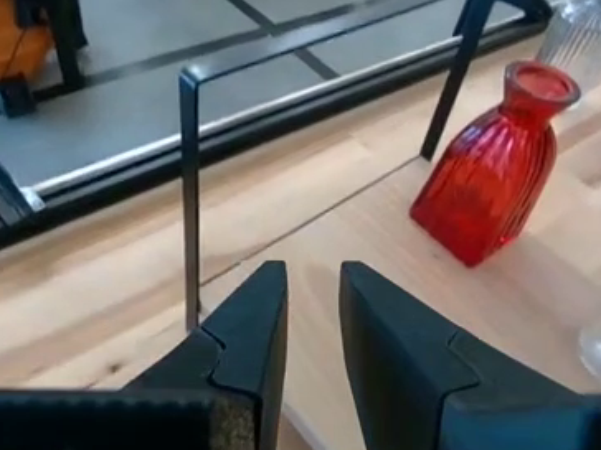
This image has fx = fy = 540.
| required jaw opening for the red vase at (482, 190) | 2.1 in |
